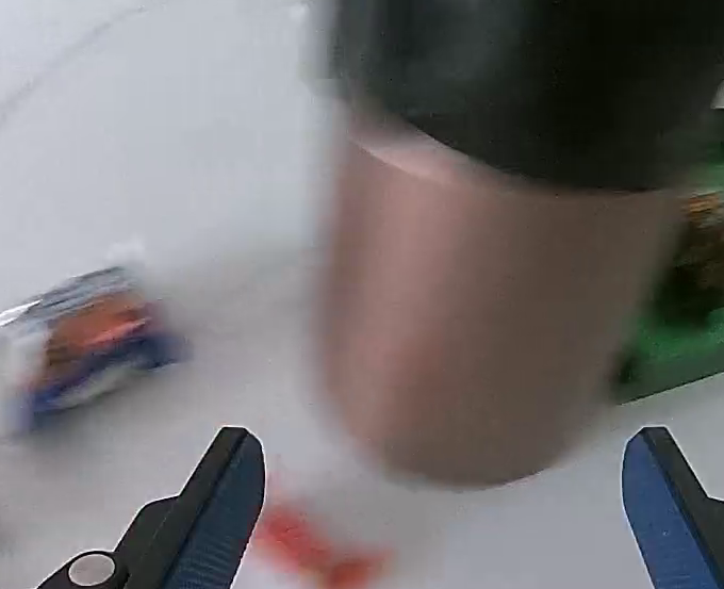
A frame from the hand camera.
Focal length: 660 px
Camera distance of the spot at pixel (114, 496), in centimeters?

approx. 26.6 cm

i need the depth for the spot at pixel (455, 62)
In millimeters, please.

approx. 155 mm

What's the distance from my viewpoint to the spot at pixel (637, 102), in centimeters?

approx. 14.8 cm

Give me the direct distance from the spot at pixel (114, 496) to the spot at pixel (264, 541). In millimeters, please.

approx. 74 mm

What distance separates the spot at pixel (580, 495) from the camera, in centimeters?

approx. 28.0 cm

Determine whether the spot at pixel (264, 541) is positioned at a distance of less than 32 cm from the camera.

yep

